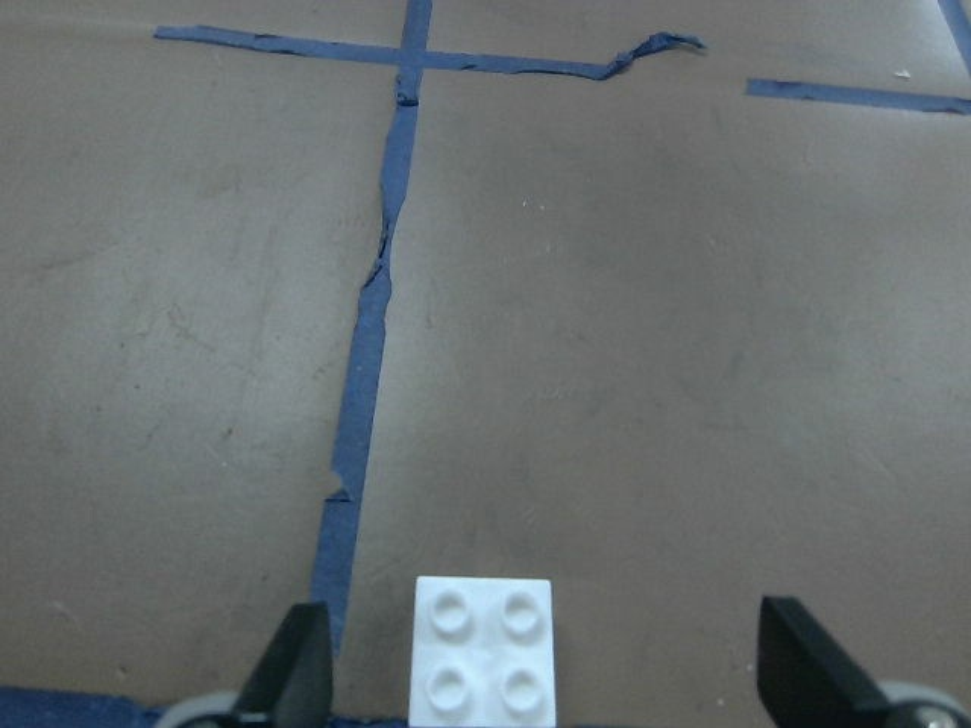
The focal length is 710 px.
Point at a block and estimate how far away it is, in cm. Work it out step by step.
Position in the image: (483, 674)
Edges: (413, 652), (553, 652)
Size in pixels = 553 - 413 = 140 px
Physical size ≈ 3.1 cm
Depth = focal length · physical size / size in pixels = 710 · 3.1 / 140 = 15.7 cm
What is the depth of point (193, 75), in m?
0.268
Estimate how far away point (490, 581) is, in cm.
16.4
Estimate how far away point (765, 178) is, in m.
0.261
